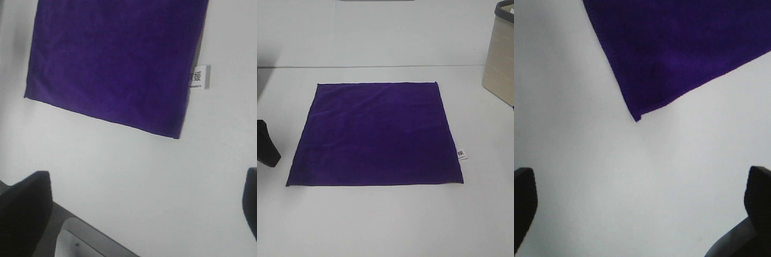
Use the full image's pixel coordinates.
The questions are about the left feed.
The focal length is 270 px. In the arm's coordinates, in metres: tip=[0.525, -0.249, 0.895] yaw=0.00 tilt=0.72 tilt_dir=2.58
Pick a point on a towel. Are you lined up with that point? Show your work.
Towel: at (114, 59)
Where the gripper would land if lowered vertically: (240, 154)
Error right in the image ≈ -0.156 m
Error up in the image ≈ 0.103 m
Image right, in the arm's axes = (cos(yaw), sin(yaw)) = (cos(0.00), sin(0.00)) = (1.000, 0.000)
Image up, in the arm's axes = (-sin(yaw), cos(yaw)) = (0.000, 1.000)
Move = error right × image right + error up × image up = -0.156 × (1.000, 0.000) + 0.103 × (0.000, 1.000) = (-0.156, 0.103) m
New position = tip + move = (0.525, -0.249) + (-0.156, 0.103) = (0.369, -0.146) m
Distance to move = √((-0.156)² + 0.103²) = 0.187 m
Lined up (within 0.02 m)? 0.187 ≥ 0.02, so no
